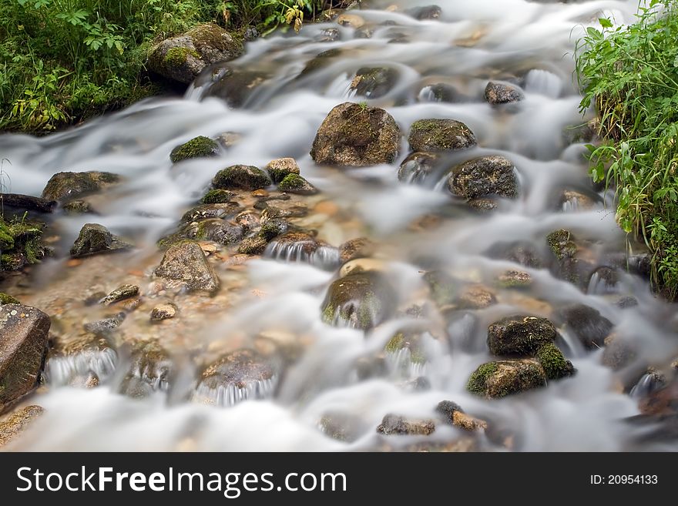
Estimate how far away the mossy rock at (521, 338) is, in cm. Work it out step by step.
Edge pixels: (487, 335), (557, 335)
Actual size ≈ 38.9 cm
Apparent size = 557 − 487 = 70 px
Focal length ≈ 690 px
Depth = focal length × actual size ÷ apparent size = 690 × 38.9 ÷ 70 = 383.4 cm
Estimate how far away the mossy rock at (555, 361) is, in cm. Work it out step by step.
Edge pixels: (546, 344), (563, 378)
Actual size ≈ 21.0 cm
Apparent size = √((563 − 546)² + (378 − 344)²) = 38 px
Depth = focal length × actual size ÷ apparent size = 690 × 21.0 ÷ 38 = 381.3 cm
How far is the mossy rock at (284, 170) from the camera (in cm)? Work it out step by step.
Edge pixels: (268, 174), (296, 162)
Actual size ≈ 27.1 cm
Apparent size = √((296 − 268)² + (174 − 162)²) = 30 px
Depth = focal length × actual size ÷ apparent size = 690 × 27.1 ÷ 30 = 623.3 cm
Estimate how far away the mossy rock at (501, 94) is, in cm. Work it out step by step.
Edge pixels: (484, 93), (523, 93)
Actual size ≈ 37.5 cm
Apparent size = 523 − 484 = 39 px
Depth = focal length × actual size ÷ apparent size = 690 × 37.5 ÷ 39 = 663.5 cm
